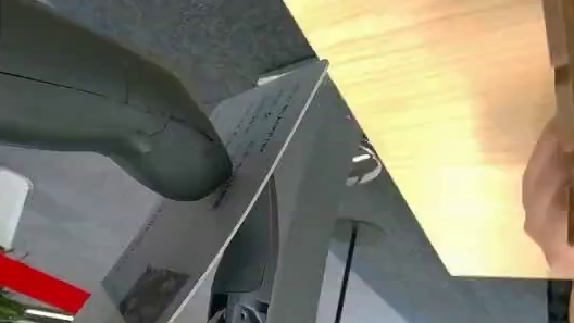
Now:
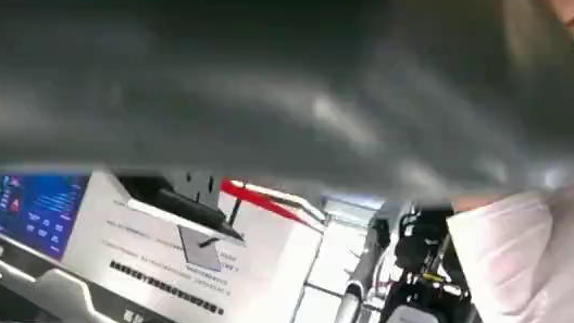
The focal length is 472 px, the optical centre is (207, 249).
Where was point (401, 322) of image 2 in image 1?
out of view
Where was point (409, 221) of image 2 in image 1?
out of view
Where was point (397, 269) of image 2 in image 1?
out of view
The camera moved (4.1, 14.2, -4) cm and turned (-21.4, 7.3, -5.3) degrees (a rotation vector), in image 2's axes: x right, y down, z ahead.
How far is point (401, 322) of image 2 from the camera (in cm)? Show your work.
Match in image 1: out of view, so can't triangulate
Depth by eye ~ 175.7 cm
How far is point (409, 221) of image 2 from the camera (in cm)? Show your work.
Match in image 1: out of view, so can't triangulate
Depth by eye ~ 187.9 cm
